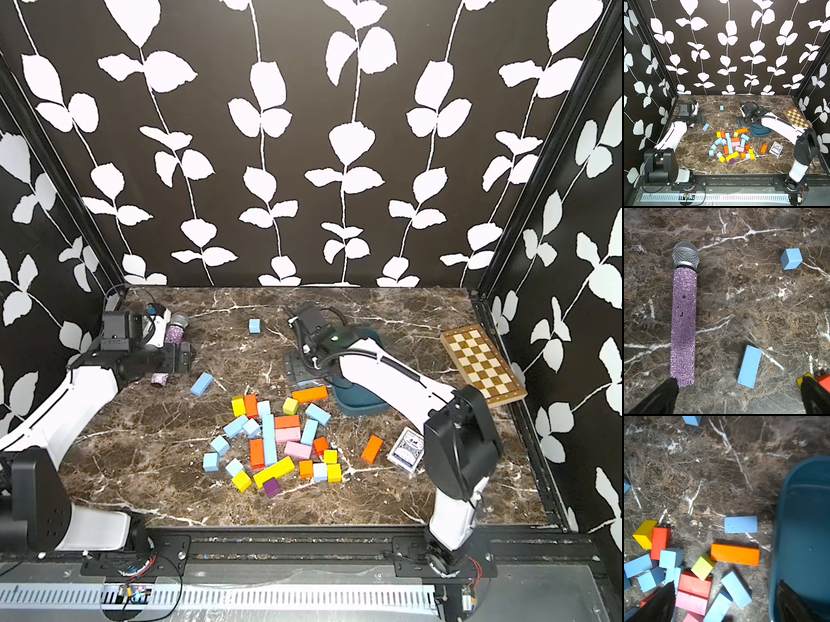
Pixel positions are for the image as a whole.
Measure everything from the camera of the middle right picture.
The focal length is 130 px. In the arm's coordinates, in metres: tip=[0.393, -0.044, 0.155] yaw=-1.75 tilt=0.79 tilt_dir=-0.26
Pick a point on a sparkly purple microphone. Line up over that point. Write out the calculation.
Sparkly purple microphone: pixel (683, 326)
Spot straight below the gripper: (731, 366)
Error right in the picture ~ -0.077 m
Error up in the picture ~ 0.059 m
Picture right, in the arm's axes = (cos(yaw), sin(yaw)) = (cos(-1.75), sin(-1.75)) = (-0.178, -0.984)
Picture up, in the arm's axes = (-sin(yaw), cos(yaw)) = (0.984, -0.178)
Move = error right * picture right + error up * picture up = -0.077 * (-0.178, -0.984) + 0.059 * (0.984, -0.178) = (0.072, 0.065) m
Goal = tip + move = (0.393, -0.044) + (0.072, 0.065) = (0.465, 0.021) m
Distance to move = sqrt(0.072**2 + 0.065**2) = 0.097 m
Lined up already (within 0.02 m)? 0.097 >= 0.02, so no
